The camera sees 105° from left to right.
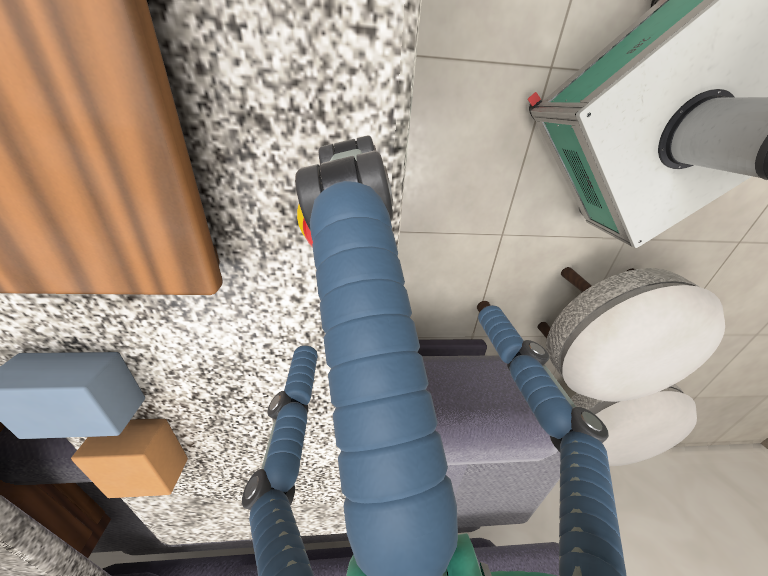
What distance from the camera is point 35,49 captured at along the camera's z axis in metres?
0.155

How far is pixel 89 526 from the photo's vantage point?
1.065m

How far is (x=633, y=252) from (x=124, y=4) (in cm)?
182.7

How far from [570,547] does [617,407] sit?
1.813 metres

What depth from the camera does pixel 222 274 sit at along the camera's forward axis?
280 mm

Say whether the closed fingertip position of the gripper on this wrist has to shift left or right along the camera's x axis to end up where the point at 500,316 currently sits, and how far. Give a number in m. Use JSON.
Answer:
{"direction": "right", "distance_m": 0.070}

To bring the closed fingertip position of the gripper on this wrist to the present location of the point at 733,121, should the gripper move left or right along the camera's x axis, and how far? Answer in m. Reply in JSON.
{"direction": "right", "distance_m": 0.812}

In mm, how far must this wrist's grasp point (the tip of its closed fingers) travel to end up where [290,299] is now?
158

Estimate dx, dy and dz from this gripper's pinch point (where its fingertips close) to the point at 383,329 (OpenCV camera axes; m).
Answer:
(-0.001, 0.005, -0.132)

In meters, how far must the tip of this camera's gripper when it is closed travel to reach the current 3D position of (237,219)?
0.160

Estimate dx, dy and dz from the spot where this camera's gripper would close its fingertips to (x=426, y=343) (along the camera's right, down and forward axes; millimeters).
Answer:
(216, 283, 1322)

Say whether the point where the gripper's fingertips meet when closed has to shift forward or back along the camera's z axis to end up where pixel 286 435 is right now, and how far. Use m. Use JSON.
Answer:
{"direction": "back", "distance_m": 0.034}

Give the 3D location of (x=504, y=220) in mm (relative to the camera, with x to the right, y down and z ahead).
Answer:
(521, -292, 1267)

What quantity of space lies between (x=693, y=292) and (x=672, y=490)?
7.016ft

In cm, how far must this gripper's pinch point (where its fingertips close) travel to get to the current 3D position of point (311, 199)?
12.2

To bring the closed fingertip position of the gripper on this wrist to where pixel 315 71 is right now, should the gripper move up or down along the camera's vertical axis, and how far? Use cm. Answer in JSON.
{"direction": "up", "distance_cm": 15.0}

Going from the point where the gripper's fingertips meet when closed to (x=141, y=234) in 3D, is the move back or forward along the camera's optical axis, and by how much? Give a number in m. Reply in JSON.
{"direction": "forward", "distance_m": 0.035}

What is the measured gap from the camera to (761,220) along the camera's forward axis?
4.465ft

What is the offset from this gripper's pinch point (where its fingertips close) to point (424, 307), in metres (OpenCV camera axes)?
(0.205, 0.098, 1.313)

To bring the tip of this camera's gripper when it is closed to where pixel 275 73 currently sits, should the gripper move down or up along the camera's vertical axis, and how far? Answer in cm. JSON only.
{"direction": "up", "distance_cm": 14.8}
